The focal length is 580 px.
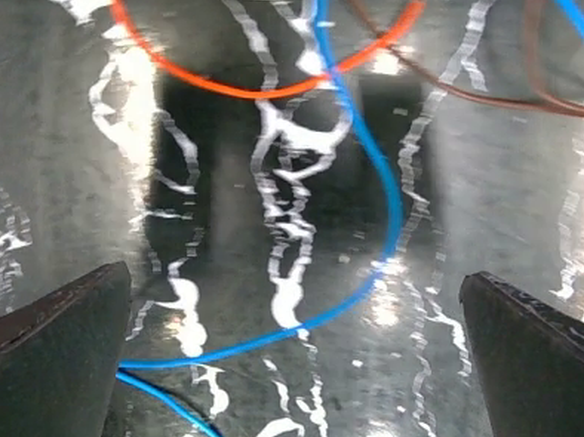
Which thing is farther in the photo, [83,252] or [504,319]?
[83,252]

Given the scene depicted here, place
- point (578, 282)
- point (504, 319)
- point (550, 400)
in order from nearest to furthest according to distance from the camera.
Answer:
1. point (550, 400)
2. point (504, 319)
3. point (578, 282)

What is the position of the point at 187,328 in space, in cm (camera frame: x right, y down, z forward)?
(-3.5, 3.6, 19.3)

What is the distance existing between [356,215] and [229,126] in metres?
0.048

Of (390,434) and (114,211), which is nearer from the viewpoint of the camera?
(114,211)

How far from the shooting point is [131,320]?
7.56 inches

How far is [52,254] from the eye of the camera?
18.4cm

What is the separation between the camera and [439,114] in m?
0.172

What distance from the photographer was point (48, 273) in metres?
0.186

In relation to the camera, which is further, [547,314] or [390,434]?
[390,434]

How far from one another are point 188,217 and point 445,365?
10.1cm

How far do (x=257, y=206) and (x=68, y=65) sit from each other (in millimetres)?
68

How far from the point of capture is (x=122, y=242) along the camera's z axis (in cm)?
18.3

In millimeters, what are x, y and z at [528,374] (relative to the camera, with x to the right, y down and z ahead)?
(43, 28, 104)

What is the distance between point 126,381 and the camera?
19.9 centimetres

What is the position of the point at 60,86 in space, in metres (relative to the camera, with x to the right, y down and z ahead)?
(-0.067, -0.038, 0.168)

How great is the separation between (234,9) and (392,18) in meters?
0.045

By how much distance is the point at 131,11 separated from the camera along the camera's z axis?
0.533 feet

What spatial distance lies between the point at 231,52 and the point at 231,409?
0.396ft

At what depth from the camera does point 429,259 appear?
0.187 meters

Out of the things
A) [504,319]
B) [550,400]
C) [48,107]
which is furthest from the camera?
[48,107]

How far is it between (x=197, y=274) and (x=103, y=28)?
0.079 m

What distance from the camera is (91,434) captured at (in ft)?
0.395
